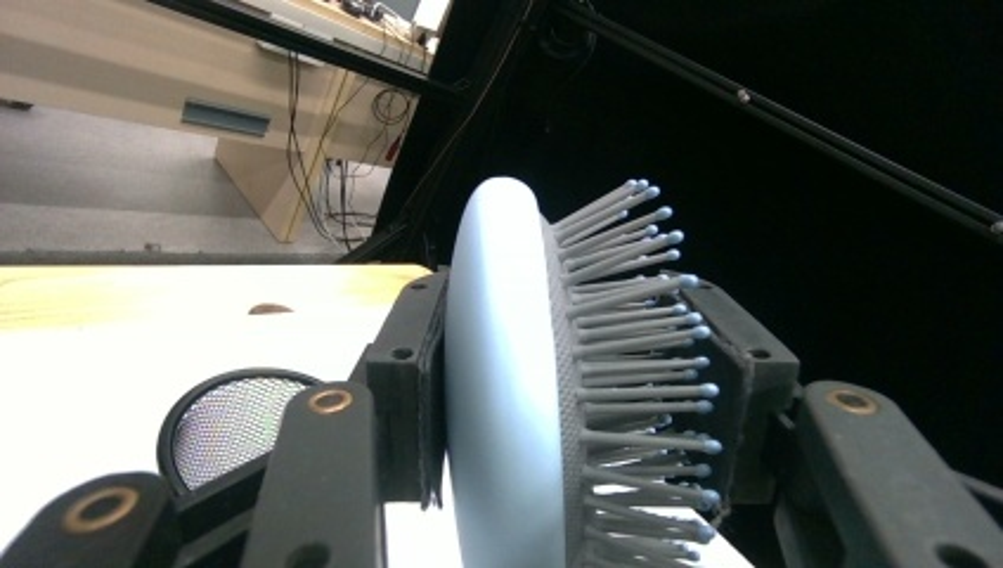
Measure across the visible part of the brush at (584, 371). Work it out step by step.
Physical size ≈ 4.1 cm
Opposite edges: (445, 374), (698, 369)
Size in the image = √((698 − 445)² + (374 − 369)²) = 253 px
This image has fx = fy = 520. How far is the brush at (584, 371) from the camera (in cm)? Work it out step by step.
Distance from the camera = focal length × physical size / size in the image = 520 × 4.1 / 253 = 8.4 cm
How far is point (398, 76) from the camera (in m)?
1.217
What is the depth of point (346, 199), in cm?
181.9
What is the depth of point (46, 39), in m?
1.023
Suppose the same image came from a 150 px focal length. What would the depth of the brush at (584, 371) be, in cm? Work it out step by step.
Distance from the camera = focal length × physical size / size in the image = 150 × 4.1 / 253 = 2.4 cm
